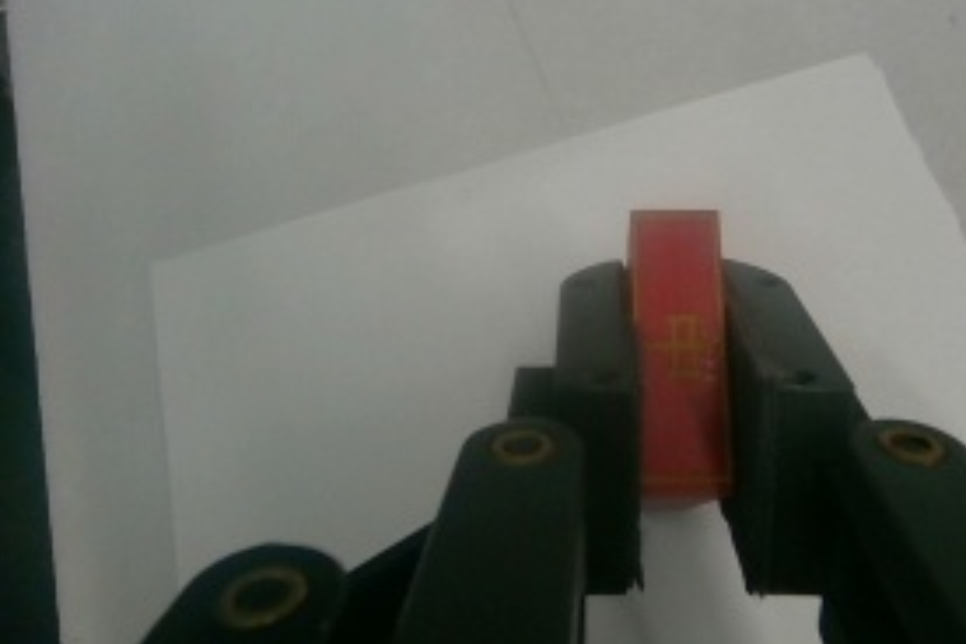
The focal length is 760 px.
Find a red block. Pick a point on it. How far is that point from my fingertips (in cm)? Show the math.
Where the fingertips would meet: pixel (660, 327), depth ≈ 11.2 cm
Red block: pixel (677, 236), depth ≈ 9.7 cm
Ahead = object depth − fingertip depth = 9.7 − 11.2 = -1.5 cm
Right of the fingertips ≈ 0.1 cm
Down from the fingertips ≈ -1.2 cm
Distance = √(ahead² + right² + down²) = √((-1.5)² + 0.1² + (-1.2)²) = 1.9 cm
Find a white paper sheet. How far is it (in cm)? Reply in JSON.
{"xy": [351, 323], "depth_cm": 13.9}
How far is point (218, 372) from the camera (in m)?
0.137
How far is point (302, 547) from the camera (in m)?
0.062
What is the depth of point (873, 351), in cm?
13.1
